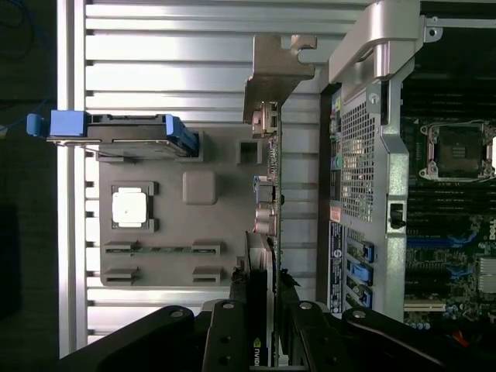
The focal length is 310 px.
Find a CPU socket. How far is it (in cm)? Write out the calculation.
Position in the image: (459, 146)
Edge pixels: (457, 122), (457, 181)
Apparent size = 181 - 122 = 59 px
Physical size ≈ 7.6 cm
Depth = focal length × physical size / apparent size = 310 × 7.6 / 59 = 39.9 cm
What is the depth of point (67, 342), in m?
0.408
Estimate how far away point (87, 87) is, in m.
0.401
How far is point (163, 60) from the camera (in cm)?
39.9
